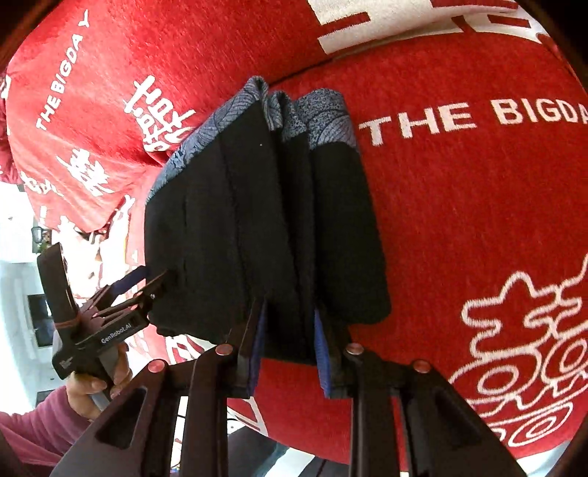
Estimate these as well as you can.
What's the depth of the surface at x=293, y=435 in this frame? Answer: approximately 18.9 cm
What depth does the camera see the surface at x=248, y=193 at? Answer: approximately 14.7 cm
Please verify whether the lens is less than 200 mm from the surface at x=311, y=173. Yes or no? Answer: yes
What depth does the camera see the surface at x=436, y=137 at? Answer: approximately 12.6 cm
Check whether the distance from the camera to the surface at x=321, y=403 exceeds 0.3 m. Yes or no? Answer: no
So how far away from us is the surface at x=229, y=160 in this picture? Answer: approximately 15.5 cm
